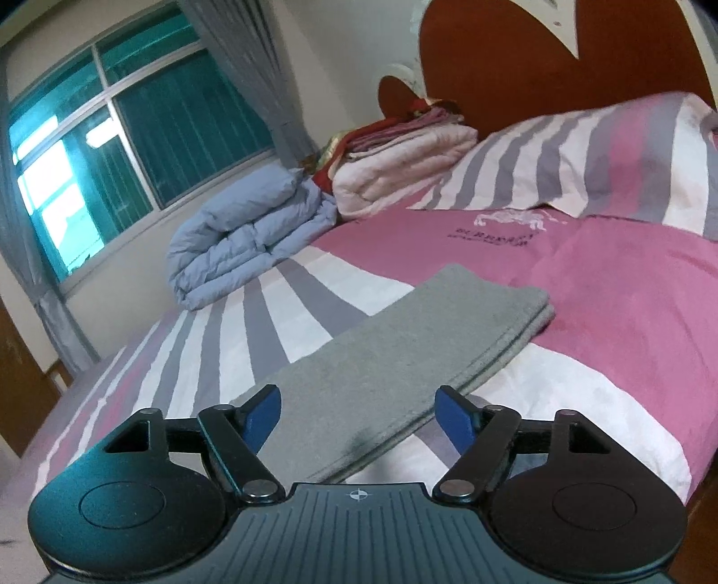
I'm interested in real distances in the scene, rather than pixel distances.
| distance the point at (363,280) to the point at (195,173) | 5.2 feet |
| distance the point at (619,276) to the point at (610,133) | 0.9 feet |
| distance the point at (101,191) to the point at (177,201) | 1.7 feet |
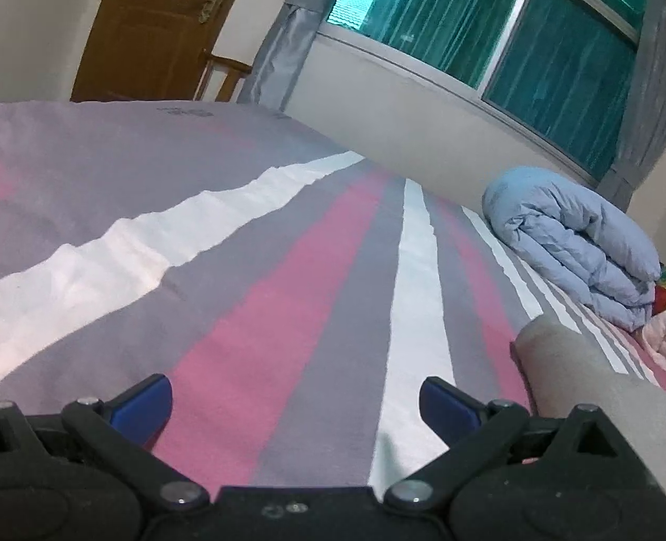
| distance the point at (304,327) to the point at (312,51) | 5.5 feet |
| distance the point at (154,70) to the point at (212,119) | 4.3 feet |
| distance the point at (256,100) to the point at (314,310) | 4.9 feet |
